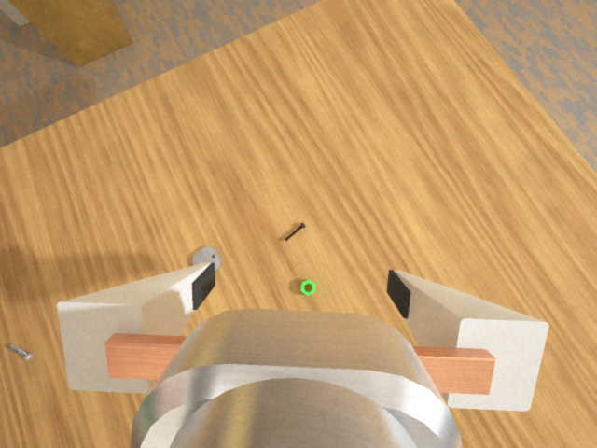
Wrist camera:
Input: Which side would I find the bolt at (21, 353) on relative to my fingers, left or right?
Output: Left.
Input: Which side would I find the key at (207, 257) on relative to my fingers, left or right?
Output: Left.
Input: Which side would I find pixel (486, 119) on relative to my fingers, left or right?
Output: Right.
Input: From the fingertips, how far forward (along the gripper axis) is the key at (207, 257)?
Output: 0.107 m.
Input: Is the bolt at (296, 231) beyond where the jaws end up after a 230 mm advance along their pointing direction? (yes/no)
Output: No.
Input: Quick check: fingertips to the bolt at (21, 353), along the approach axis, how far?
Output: 0.072 m.
